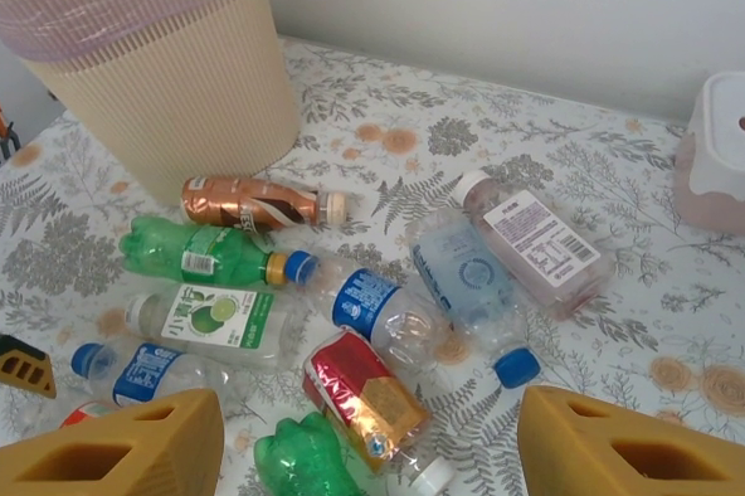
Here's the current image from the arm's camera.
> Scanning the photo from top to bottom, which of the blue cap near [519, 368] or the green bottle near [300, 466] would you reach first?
The blue cap.
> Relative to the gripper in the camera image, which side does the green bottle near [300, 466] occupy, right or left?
Left.
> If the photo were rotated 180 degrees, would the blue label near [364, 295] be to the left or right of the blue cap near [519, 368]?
Right.
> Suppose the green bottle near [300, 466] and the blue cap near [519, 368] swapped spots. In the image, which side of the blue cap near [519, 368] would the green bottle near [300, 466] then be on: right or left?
Right.
